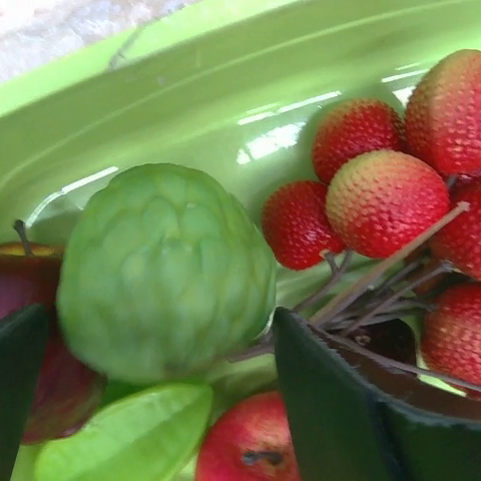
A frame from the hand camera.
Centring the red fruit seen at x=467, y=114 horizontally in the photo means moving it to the left.
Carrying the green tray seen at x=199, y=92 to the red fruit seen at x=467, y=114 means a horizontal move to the right in the frame.
